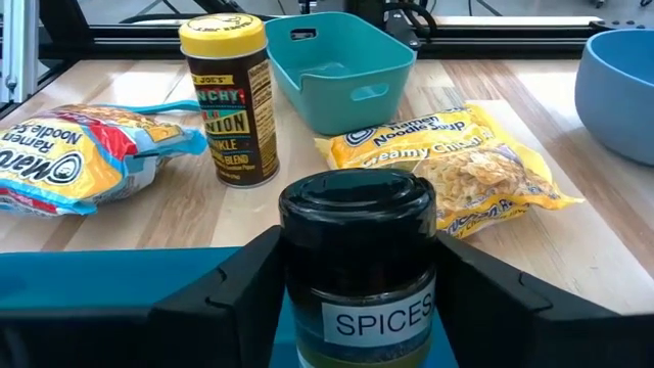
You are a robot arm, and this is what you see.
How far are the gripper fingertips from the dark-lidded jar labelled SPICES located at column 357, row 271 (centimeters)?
3.1 centimeters
